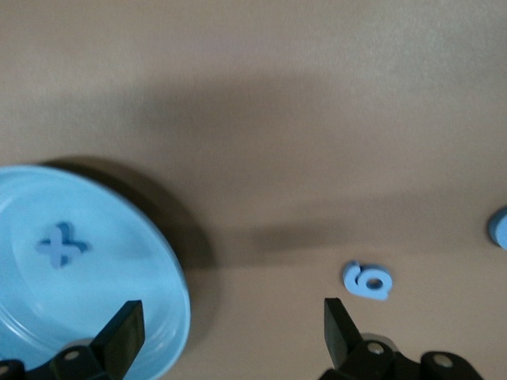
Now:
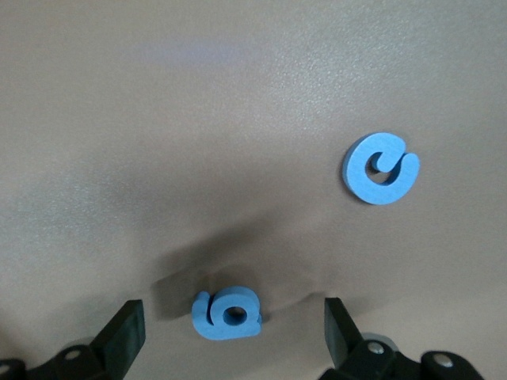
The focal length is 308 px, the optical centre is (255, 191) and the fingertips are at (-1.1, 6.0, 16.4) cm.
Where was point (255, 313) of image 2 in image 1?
[387, 285]
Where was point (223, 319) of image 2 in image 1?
[365, 284]
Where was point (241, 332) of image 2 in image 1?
[373, 295]
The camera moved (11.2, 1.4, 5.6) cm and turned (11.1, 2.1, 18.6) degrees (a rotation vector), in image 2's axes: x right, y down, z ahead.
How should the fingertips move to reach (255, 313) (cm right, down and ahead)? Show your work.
Same point in image 1: (387, 285)
Lens distortion: small
With the camera's turn undone = (387, 285) rotated by (-11.1, -2.1, -18.6) degrees = (416, 302)
Disparity in x = 416 - 255 = 161 px
Pixels from centre = 416 - 255 = 161 px
Depth = (focal length * move right - pixels from centre * move ahead) / disparity = (308 * 11.2 - 161 * 5.6) / 161 = (3449.6 - 901.6) / 161 = 2548 / 161 = 15.8 cm
Right of the camera = (x - centre x) * depth / focal length = (255 - 255) * 15.8 / 308 = 0.0 cm
Down from the camera = (y - centre y) * depth / focal length = (313 - 191) * 15.8 / 308 = 6.3 cm
Offset = (right, down, depth) - fingertips = (0.0, 6.3, 15.8) - (-1.1, 6.0, 16.4) = (1.1, 0.3, -0.6) cm
Between the fingers? yes
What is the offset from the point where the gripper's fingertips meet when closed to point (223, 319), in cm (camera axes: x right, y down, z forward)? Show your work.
Same point in image 1: (365, 284)
Lens distortion: small
With the camera's turn undone = (365, 284) rotated by (-11.1, -2.1, -18.6) degrees = (395, 309)
Disparity in x = 395 - 223 = 172 px
Pixels from centre = 395 - 255 = 140 px
Depth = (focal length * move right - pixels from centre * move ahead) / disparity = (308 * 11.2 - 140 * 5.6) / 172 = (3449.6 - 784) / 172 = 2665.6 / 172 = 15.5 cm
Right of the camera = (x - centre x) * depth / focal length = (223 - 255) * 15.5 / 308 = -1.6 cm
Down from the camera = (y - centre y) * depth / focal length = (319 - 191) * 15.5 / 308 = 6.4 cm
Offset = (right, down, depth) - fingertips = (-1.6, 6.4, 15.5) - (-1.1, 6.0, 16.4) = (-0.5, 0.4, -0.9) cm
Between the fingers? yes
